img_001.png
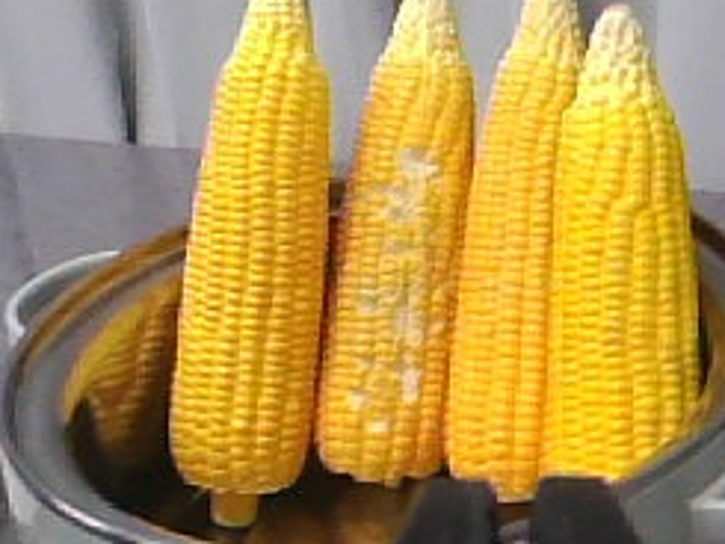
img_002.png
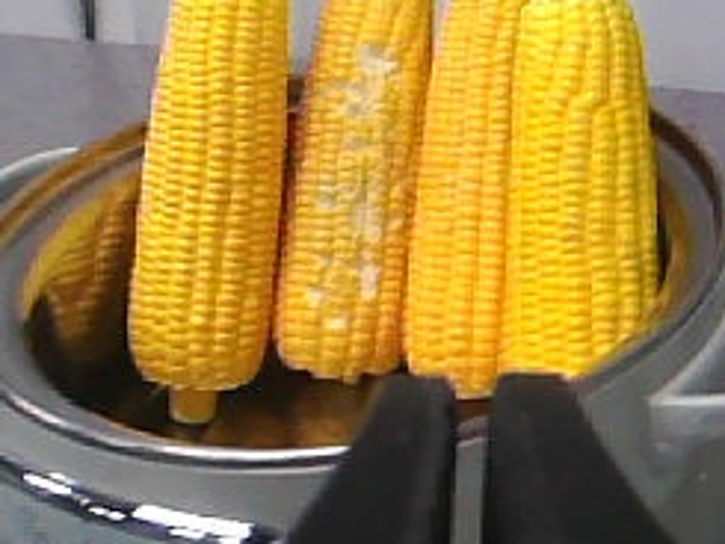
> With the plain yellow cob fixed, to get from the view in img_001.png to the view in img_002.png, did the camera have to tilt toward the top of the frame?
No
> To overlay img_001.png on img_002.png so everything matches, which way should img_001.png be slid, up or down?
Up
